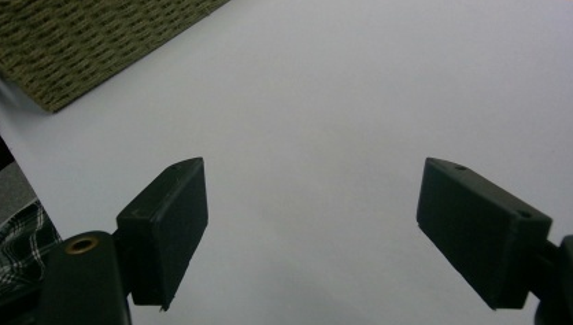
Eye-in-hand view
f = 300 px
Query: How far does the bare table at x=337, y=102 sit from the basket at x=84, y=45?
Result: 11.5 inches
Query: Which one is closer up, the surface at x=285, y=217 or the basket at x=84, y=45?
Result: the surface at x=285, y=217
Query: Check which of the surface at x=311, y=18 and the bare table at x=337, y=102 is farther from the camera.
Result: the surface at x=311, y=18
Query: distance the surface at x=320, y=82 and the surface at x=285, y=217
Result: 5.9 inches
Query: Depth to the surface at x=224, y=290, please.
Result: 7.9 inches
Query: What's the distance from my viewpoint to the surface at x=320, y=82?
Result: 12.0 inches
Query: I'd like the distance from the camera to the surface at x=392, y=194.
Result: 8.7 inches
